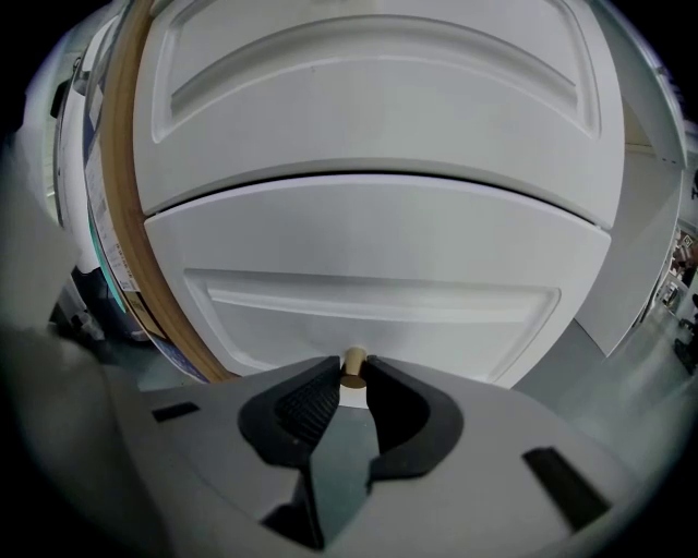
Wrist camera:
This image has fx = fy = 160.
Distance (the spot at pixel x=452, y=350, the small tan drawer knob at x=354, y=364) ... 7.2 cm
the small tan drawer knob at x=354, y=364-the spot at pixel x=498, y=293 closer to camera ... the spot at pixel x=498, y=293
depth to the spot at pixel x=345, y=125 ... 4.8 cm
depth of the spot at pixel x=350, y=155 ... 5.6 cm
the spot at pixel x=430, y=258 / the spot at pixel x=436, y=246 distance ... 0.7 cm
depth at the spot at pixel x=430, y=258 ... 7.4 cm
